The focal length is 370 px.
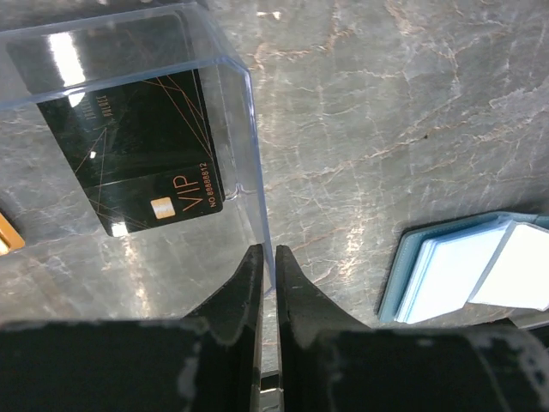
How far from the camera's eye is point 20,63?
0.390 feet

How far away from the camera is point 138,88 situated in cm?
13.1

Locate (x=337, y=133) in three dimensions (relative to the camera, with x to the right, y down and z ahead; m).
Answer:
(0.031, -0.036, 0.182)

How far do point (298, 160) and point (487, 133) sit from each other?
112mm

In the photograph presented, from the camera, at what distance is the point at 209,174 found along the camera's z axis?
16.0cm

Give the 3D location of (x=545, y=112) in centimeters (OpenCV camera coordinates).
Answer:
(15.5, -5.4, 21.0)

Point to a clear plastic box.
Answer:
(163, 51)

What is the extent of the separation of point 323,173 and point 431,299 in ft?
0.526

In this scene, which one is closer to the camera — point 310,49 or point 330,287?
point 310,49

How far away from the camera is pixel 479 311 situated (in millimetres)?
361

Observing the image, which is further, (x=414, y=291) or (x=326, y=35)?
(x=414, y=291)

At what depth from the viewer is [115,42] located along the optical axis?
0.125m

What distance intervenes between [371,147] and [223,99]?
0.271 ft

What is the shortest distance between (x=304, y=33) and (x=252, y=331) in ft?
0.400

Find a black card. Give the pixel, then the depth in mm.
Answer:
(141, 154), 147 mm

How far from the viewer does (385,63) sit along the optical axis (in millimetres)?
165

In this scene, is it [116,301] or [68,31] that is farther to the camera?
[116,301]

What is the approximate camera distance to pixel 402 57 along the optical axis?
0.165 metres

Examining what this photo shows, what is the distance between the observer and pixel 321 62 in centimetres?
15.7
